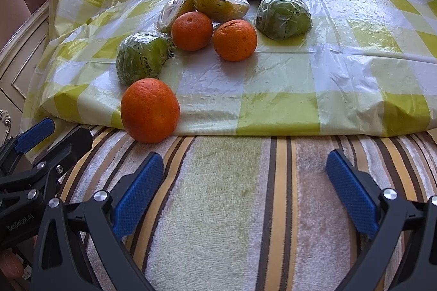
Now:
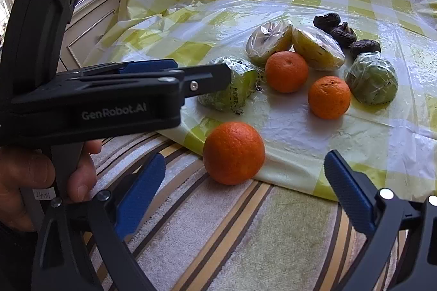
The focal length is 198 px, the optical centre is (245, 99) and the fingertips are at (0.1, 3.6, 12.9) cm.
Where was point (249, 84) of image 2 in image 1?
[160, 52]
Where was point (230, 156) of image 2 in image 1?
[139, 103]
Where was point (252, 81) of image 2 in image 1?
[162, 49]
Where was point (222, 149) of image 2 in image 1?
[132, 99]
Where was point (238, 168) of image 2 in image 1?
[151, 115]
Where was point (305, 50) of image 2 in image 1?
[204, 6]
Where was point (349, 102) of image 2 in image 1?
[255, 38]
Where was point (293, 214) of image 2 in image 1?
[217, 165]
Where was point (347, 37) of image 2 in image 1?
out of view
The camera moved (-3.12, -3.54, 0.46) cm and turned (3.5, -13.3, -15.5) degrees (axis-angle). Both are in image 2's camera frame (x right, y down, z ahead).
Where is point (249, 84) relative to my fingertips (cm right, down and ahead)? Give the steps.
Same point in image 1: (160, 52)
Lens distortion: too large to triangulate
Depth ≈ 18.5 cm
Right of the camera = (x − centre x) × depth / focal length = (249 − 245) × 18.5 / 198 = 0.4 cm
Down from the camera = (y − centre y) × depth / focal length = (84 − 99) × 18.5 / 198 = -1.4 cm
Offset = (right, down, depth) − fingertips = (0.4, -1.4, 18.5) − (0.1, 3.6, 12.9) = (0.3, -5.0, 5.6) cm
Is that point where the fingertips would close? no
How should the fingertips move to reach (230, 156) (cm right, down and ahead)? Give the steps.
Same point in image 1: (139, 103)
Lens distortion: large, but it has little effect on this depth
With the camera's turn undone = (139, 103) rotated by (-3.5, 13.3, 15.5) degrees = (193, 94)
Disparity in y = 94 − 156 = -62 px
Pixels from centre = 94 − 99 = -5 px
Depth = (focal length × move down − pixels from centre × move ahead) / disparity = (198 × (-3.54) − (-5) × 0.46) / (-62) = (-700.92 − (-2.3)) / (-62) = -698.62 / (-62) = 11.3 cm
Right of the camera ≈ -0.9 cm
Down from the camera ≈ 3.4 cm
Offset = (right, down, depth) − fingertips = (-0.9, 3.4, 11.3) − (0.1, 3.6, 12.9) = (-1.0, -0.2, -1.6) cm
Is that point where the fingertips would close? yes
